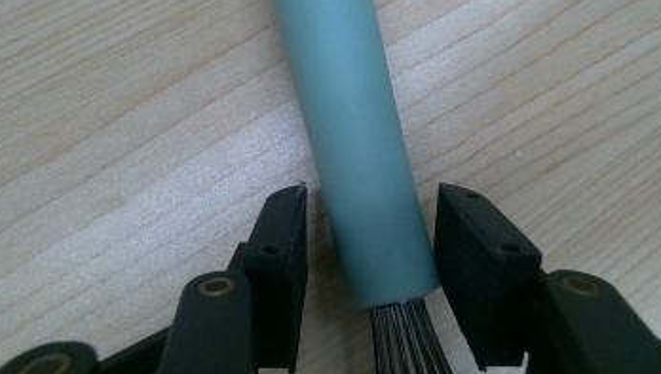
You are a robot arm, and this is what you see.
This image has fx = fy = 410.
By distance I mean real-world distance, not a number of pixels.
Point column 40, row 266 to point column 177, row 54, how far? 0.07 m
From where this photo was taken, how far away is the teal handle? 0.09 m
